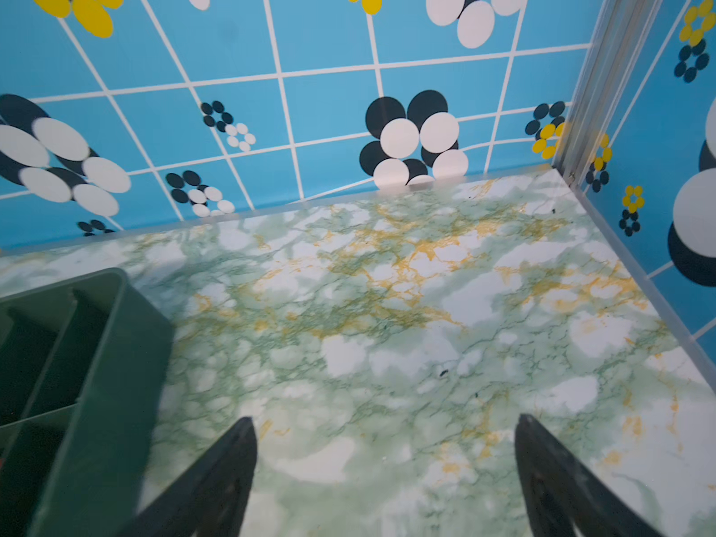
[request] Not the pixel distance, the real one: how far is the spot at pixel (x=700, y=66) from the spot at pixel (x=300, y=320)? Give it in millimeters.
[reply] The distance is about 445 mm.
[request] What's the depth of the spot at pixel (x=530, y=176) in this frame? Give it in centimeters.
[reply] Its depth is about 39.3 cm.
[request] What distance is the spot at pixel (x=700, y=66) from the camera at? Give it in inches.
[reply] It's roughly 9.5 in from the lens.
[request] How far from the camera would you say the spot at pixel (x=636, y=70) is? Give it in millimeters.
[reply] Close to 307 mm.
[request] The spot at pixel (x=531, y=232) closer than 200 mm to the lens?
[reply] no
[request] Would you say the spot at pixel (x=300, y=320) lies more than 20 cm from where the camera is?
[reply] yes
